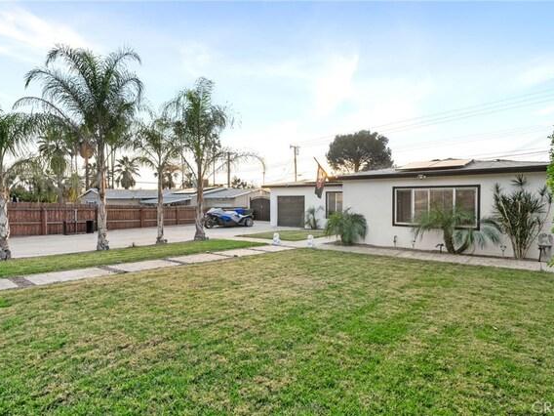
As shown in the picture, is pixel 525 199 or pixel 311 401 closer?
pixel 311 401

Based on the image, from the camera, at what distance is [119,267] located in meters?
7.86

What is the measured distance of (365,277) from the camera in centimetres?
653

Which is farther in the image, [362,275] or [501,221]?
[501,221]

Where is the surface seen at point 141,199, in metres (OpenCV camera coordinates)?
(-13.24, -0.81, 32.05)

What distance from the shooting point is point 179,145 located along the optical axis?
12844mm

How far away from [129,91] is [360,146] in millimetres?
27937

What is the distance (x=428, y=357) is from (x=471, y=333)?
0.97m

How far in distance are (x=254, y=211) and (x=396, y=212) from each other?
17.8 m

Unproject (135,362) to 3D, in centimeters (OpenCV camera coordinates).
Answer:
(-131, 143, 303)

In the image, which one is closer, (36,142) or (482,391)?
(482,391)

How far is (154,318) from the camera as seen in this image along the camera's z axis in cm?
418

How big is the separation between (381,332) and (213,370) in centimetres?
194

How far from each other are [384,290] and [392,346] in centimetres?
232

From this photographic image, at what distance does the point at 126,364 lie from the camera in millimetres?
2991

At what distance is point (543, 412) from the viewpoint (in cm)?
229

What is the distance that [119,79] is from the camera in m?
10.5

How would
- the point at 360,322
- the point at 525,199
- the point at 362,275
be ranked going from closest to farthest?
1. the point at 360,322
2. the point at 362,275
3. the point at 525,199

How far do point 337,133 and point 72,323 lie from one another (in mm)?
34732

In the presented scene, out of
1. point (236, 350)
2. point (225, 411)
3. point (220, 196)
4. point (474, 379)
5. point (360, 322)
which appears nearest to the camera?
point (225, 411)

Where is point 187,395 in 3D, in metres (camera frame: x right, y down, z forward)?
(-0.68, 1.43, 2.50)

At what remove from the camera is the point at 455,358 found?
3075 millimetres

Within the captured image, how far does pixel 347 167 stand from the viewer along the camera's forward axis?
36.1 m
